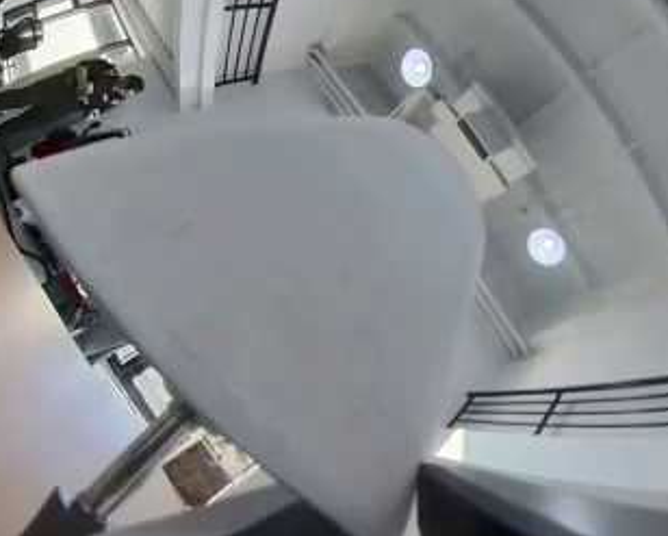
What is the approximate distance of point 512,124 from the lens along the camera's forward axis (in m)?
3.84

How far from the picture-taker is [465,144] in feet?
13.26

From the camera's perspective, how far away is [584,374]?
2.80 metres

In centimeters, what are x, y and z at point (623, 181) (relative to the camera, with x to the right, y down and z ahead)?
(336.0, -115.0, 296.1)

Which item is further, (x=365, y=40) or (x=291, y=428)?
(x=365, y=40)

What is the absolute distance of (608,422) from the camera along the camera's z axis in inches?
81.31

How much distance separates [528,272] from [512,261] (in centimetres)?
29.6

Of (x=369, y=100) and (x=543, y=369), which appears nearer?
(x=543, y=369)

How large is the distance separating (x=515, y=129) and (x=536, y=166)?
60.4 centimetres

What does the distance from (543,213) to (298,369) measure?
4.93m

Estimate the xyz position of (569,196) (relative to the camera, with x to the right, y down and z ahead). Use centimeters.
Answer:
(302.1, -102.3, 360.1)

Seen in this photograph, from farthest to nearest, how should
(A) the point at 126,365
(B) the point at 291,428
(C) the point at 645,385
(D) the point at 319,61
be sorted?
(D) the point at 319,61 → (A) the point at 126,365 → (C) the point at 645,385 → (B) the point at 291,428

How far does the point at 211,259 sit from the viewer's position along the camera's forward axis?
0.275 ft

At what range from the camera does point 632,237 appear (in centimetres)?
309.0

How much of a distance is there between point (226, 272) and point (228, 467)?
360.9 cm

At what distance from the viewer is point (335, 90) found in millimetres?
4759

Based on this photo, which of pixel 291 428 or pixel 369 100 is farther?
pixel 369 100

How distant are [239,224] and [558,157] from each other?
15.350ft

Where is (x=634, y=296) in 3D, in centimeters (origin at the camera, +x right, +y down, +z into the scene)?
(375.5, 25.9, 308.7)

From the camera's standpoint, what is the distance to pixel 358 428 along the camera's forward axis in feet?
0.27

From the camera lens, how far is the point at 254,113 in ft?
14.73

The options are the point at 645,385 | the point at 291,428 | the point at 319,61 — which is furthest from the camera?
the point at 319,61

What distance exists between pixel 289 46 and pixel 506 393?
5.59 meters
